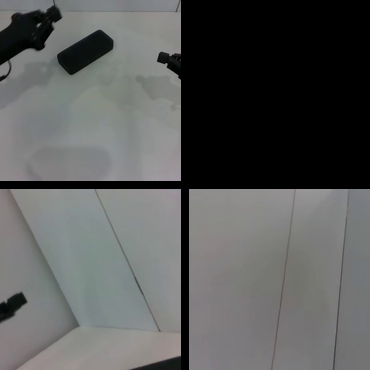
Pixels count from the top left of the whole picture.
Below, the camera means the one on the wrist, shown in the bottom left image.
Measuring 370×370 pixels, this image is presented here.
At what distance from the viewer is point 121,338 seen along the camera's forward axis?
0.675 meters

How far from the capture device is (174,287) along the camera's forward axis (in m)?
0.516

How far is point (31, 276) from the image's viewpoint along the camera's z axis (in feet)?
2.883

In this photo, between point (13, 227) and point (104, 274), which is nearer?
point (104, 274)

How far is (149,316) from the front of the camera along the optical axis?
616 mm

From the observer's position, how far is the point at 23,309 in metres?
0.853

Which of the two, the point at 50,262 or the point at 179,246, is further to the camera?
the point at 50,262

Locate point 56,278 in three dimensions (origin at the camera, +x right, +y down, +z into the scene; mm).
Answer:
(-137, -2, 910)

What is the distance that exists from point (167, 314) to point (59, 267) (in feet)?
1.434

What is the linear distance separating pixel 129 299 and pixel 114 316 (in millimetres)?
117

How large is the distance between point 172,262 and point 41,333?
0.586 meters

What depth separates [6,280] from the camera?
830 mm

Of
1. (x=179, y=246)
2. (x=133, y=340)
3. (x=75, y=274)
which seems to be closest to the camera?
(x=179, y=246)

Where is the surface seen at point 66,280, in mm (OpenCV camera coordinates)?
(-90, 5, 857)

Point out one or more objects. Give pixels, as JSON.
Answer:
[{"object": "case", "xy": [165, 365]}]

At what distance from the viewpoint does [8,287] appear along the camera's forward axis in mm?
832

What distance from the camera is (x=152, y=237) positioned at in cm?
49.4

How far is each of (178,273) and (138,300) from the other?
155mm
